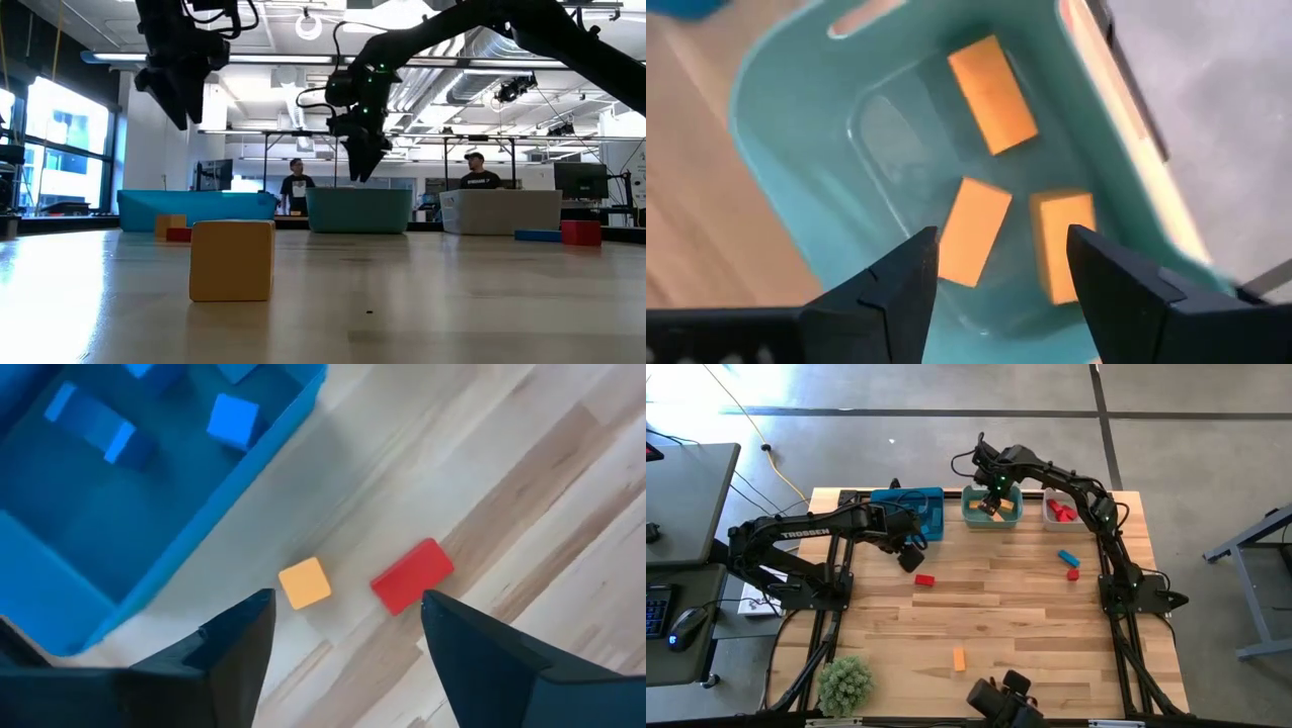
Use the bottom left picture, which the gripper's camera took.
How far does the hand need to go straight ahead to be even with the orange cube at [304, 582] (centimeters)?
The orange cube at [304, 582]: 11.3 cm.
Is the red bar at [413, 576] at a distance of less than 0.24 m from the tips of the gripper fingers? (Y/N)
Y.
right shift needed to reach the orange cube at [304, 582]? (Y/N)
N.
